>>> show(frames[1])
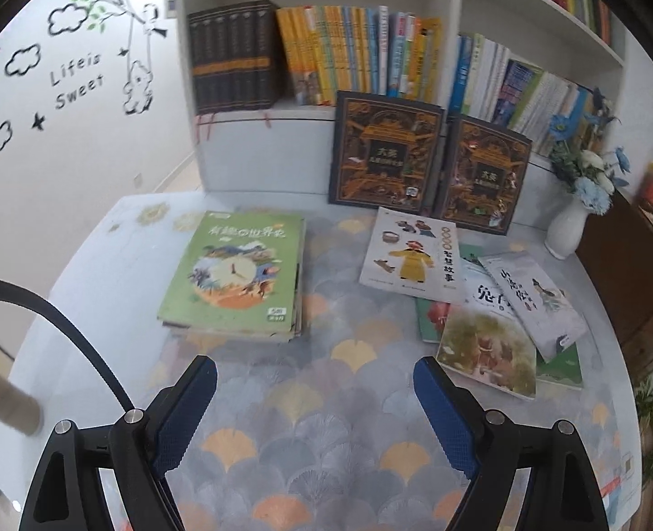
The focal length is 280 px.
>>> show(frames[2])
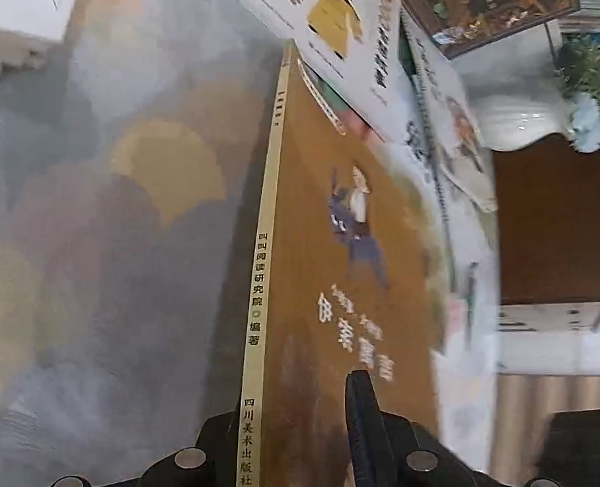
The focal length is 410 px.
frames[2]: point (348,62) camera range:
27.2cm
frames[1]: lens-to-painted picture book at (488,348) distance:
33.0cm
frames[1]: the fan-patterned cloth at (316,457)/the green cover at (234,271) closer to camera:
the fan-patterned cloth
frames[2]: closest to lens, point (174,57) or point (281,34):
point (174,57)
